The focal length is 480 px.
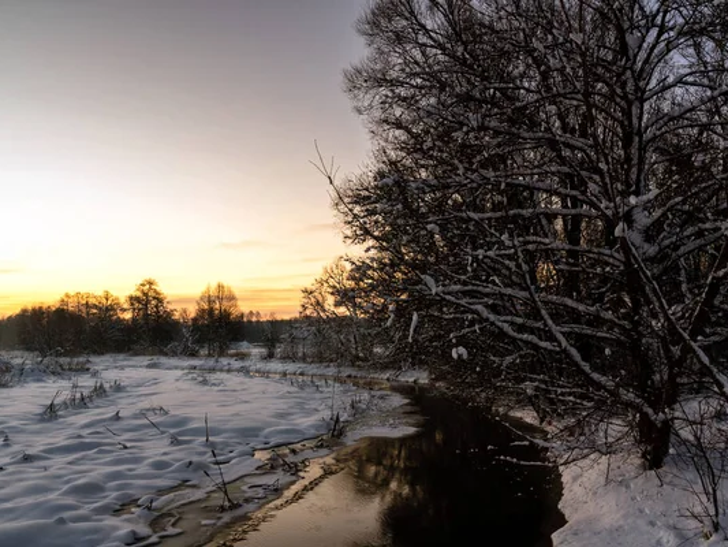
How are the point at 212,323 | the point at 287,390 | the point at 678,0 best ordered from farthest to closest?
the point at 212,323 > the point at 287,390 > the point at 678,0

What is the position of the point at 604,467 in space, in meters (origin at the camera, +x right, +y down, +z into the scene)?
(3.11, 2.50, 6.19)

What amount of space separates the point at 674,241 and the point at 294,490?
6216 mm

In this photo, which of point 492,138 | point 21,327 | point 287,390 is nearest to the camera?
point 492,138

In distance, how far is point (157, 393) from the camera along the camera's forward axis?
1571 centimetres

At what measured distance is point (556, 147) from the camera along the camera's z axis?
532cm

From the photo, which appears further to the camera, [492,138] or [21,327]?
[21,327]

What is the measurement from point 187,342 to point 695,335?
4659 centimetres

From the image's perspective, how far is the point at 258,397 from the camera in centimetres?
1587

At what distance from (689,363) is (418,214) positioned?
4.22 meters

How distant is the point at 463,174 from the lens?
5.19 meters

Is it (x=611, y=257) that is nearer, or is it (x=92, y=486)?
(x=611, y=257)

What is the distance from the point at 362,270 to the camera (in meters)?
5.57

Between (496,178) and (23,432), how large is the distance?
10.1 meters

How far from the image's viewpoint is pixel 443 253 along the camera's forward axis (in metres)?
5.73

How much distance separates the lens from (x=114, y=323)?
58.5 metres

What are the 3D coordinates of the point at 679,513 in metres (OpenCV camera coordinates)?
(2.86, 2.17, 4.34)

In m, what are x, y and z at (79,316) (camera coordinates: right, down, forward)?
(-36.21, 5.48, 61.09)

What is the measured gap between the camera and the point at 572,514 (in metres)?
5.88

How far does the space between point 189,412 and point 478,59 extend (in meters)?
10.6

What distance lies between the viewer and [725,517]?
3.96 m

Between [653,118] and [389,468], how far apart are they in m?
6.95

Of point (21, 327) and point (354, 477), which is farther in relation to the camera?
point (21, 327)
